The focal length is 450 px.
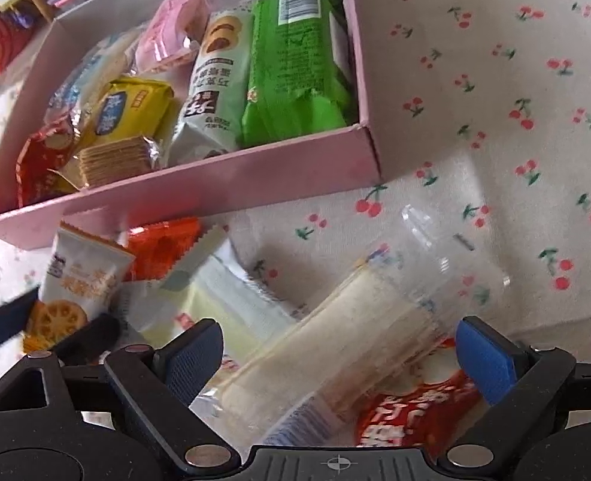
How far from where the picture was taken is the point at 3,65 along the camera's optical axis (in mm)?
1184

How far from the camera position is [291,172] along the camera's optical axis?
0.190 meters

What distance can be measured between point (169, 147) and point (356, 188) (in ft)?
0.308

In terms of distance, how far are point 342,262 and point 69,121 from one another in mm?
184

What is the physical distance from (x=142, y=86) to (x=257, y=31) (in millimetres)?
90

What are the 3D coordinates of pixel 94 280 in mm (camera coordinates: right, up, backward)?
(-99, -20, -204)

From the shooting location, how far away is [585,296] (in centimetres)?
14.8

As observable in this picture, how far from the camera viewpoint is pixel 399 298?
156 millimetres

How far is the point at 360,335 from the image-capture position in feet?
0.492

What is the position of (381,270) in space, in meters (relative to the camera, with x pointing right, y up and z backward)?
(0.036, -0.013, -0.185)

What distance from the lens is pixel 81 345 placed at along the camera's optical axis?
0.612 ft

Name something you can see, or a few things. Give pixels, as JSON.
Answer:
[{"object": "clear-wrapped cake", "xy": [339, 343]}]

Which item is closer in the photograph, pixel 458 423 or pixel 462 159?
pixel 458 423

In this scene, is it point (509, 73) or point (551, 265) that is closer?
point (551, 265)

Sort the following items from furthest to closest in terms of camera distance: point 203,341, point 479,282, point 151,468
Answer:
point 479,282 → point 203,341 → point 151,468

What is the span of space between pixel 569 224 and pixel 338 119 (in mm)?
109

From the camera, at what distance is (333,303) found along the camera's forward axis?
16.1cm

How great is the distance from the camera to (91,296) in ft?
0.662
